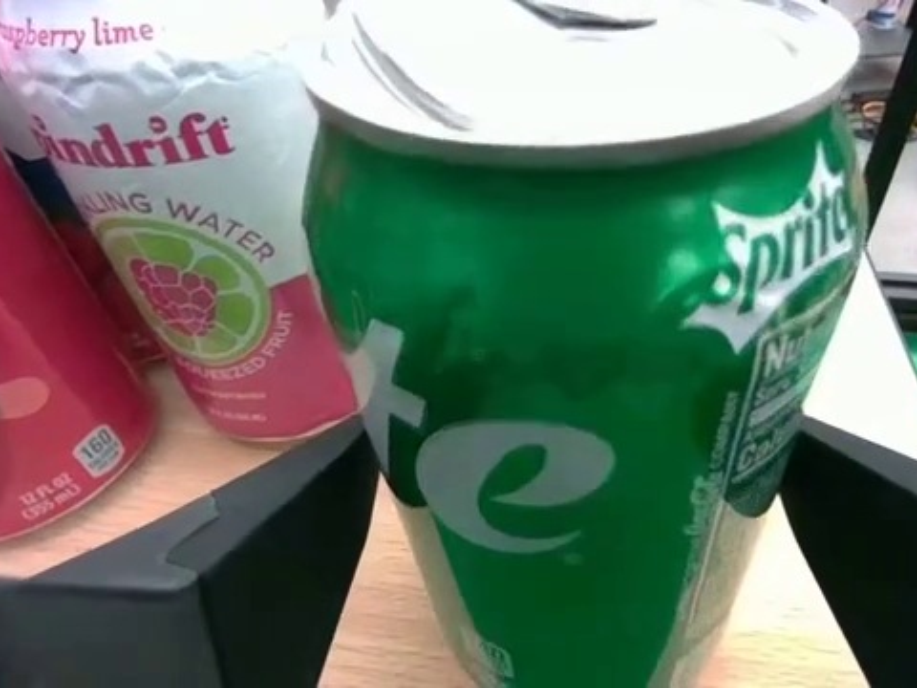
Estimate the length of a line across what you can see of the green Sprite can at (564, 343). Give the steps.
Actual size ≈ 5.6 cm
Endpoints: (348, 343), (828, 343)
Apparent size = 828 − 348 = 480 px
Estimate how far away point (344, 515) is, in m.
0.089
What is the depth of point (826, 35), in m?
0.068
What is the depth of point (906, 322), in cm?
27.4
